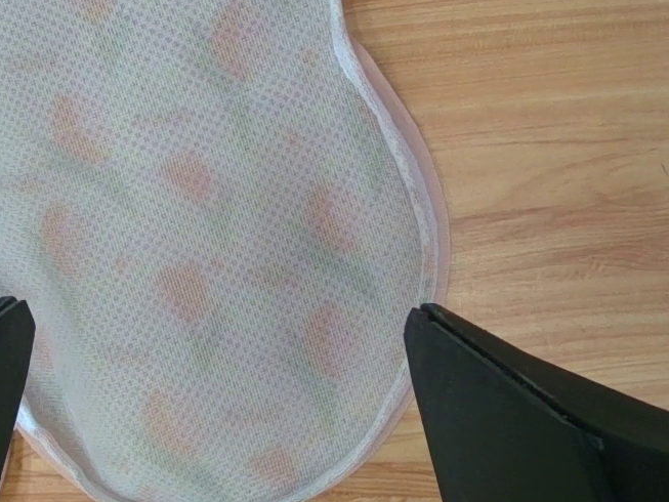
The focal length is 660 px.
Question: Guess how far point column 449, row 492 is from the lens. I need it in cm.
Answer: 12.8 centimeters

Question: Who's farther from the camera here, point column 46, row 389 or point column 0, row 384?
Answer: point column 46, row 389

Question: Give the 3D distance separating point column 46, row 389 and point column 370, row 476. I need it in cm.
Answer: 13.5 centimeters

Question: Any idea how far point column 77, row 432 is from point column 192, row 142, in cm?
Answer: 12.7 centimeters

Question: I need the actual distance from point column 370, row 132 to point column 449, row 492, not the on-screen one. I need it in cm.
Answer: 15.8 centimeters

